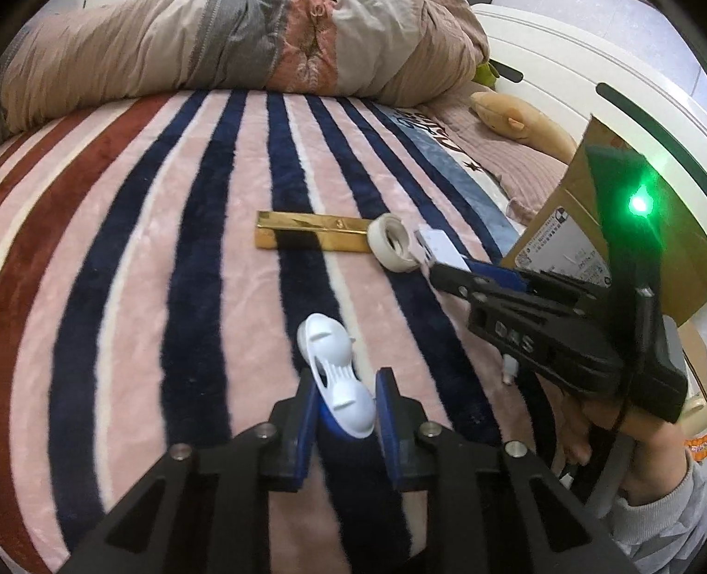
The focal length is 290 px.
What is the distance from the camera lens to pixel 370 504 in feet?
0.325

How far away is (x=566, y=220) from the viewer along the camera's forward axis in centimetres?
17.6

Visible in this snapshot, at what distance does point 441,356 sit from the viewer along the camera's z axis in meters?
0.163

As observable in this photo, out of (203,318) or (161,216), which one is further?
(161,216)

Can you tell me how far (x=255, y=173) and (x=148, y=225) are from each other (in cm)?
10.7

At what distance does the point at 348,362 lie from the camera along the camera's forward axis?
12.9 cm

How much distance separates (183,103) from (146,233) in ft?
1.090

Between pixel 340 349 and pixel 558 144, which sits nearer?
pixel 340 349

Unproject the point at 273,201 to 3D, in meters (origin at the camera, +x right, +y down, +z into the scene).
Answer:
(-0.062, -0.067, 0.210)

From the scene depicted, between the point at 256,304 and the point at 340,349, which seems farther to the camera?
the point at 256,304

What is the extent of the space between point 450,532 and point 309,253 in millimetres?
172

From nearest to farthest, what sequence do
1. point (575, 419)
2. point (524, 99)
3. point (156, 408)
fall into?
point (156, 408) < point (575, 419) < point (524, 99)

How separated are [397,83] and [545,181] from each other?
0.373 meters

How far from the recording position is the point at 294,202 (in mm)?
217

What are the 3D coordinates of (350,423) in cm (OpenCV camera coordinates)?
(-0.1, 5.6, 10.7)

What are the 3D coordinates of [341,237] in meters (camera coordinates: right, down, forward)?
(-0.008, -0.033, 0.190)

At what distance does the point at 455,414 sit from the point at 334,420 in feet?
0.241

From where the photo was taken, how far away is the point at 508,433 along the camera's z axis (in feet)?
0.453

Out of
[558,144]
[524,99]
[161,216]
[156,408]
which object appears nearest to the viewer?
[156,408]

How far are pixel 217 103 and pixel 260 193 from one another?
0.292m

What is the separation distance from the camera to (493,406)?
147 mm

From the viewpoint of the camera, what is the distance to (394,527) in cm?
9.4

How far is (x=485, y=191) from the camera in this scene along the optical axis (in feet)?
1.219
